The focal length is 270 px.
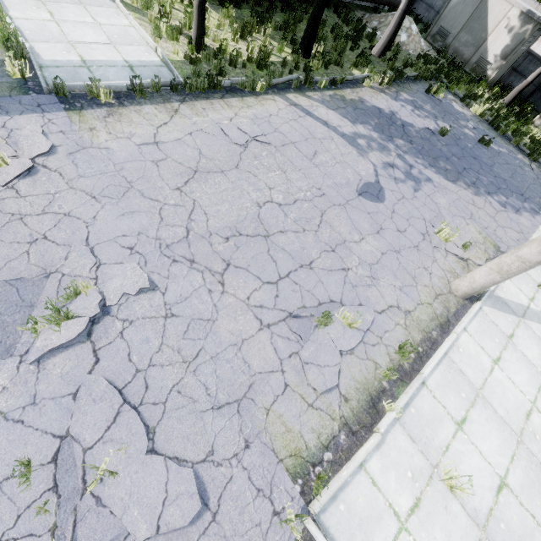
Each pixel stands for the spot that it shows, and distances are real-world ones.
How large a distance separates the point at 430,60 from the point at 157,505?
2167 cm

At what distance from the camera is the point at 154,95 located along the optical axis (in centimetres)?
682

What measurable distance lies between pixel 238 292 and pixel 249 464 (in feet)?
8.30

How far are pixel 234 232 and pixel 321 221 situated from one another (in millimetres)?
2212

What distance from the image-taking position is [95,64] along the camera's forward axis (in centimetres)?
669

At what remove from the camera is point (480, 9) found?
16109mm

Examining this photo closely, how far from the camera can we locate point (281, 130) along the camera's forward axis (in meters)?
7.79

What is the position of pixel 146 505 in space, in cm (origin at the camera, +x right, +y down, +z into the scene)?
(-142, 269, 310)

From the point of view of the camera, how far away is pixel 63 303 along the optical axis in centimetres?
388

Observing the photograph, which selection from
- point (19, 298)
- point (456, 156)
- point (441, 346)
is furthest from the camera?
point (456, 156)

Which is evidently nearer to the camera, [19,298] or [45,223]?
[19,298]

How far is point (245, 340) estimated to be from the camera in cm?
445

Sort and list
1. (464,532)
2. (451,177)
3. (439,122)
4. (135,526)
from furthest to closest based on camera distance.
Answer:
1. (439,122)
2. (451,177)
3. (464,532)
4. (135,526)

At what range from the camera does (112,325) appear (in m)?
3.95

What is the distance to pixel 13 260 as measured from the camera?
13.0 ft

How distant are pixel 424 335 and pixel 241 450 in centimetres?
430

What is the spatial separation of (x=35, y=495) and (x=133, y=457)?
96 cm

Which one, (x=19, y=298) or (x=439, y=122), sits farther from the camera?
(x=439, y=122)

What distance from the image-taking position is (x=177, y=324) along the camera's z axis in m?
4.24

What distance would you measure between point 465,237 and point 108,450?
378 inches

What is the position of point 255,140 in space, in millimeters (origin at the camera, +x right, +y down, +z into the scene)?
(-393, -3446, 7184)

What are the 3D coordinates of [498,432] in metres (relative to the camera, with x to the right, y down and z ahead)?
(4.27, 3.04, 5.07)

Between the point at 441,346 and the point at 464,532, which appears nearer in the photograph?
the point at 464,532
